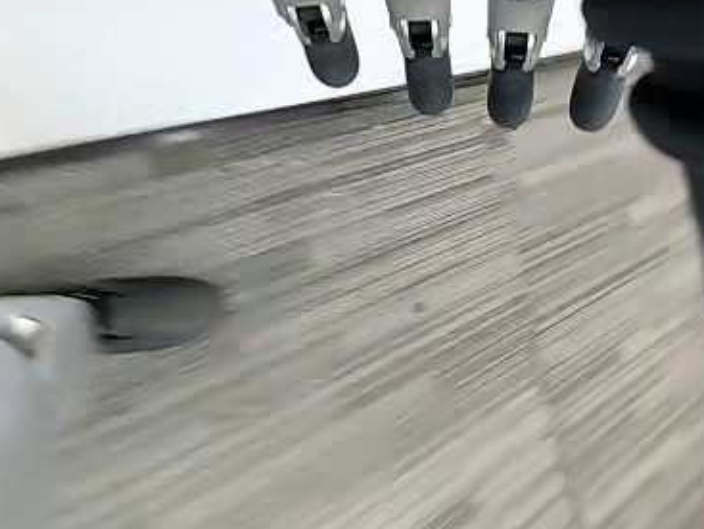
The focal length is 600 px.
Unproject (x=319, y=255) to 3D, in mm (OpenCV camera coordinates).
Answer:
(-31, -9, 641)

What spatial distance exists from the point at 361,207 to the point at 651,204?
545 mm

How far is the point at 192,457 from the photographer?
0.59 metres

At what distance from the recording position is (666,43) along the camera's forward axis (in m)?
0.06

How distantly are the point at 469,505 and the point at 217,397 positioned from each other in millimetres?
344

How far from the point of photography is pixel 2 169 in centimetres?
52.9

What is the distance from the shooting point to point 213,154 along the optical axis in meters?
0.59

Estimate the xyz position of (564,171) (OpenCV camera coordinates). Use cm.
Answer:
(30.2, -13.4, 81.1)

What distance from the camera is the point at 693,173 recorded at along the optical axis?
6.2cm

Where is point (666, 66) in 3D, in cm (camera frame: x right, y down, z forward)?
(3.4, -2.2, 6.0)

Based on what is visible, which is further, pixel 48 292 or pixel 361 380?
pixel 361 380

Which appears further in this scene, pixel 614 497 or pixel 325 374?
pixel 614 497

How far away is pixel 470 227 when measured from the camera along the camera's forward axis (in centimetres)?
73.0

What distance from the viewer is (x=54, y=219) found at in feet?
1.80

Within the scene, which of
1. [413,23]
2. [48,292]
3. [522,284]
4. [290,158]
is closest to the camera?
[413,23]

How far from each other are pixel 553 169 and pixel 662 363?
16.09 inches

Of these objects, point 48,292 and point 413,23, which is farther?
point 48,292

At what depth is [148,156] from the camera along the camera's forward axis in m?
0.57

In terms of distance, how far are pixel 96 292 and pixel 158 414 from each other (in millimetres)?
121

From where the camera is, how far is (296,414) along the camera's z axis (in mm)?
631

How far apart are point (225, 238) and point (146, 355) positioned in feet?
0.41

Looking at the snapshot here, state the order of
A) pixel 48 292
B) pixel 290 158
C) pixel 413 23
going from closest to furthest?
1. pixel 413 23
2. pixel 48 292
3. pixel 290 158

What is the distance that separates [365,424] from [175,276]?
252 mm
